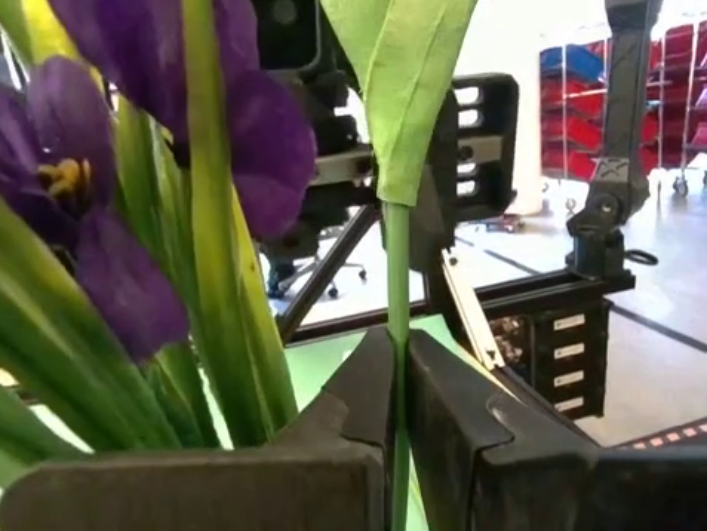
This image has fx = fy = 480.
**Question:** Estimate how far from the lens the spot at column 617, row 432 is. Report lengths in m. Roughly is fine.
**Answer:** 1.59 m

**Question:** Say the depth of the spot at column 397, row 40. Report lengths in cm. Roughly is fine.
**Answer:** 9 cm

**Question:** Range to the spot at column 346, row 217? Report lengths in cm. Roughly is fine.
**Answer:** 20 cm

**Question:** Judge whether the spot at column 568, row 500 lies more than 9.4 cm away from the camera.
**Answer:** nope

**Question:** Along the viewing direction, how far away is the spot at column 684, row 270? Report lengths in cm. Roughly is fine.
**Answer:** 289 cm

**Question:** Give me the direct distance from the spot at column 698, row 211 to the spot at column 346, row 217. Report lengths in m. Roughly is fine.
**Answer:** 4.92 m

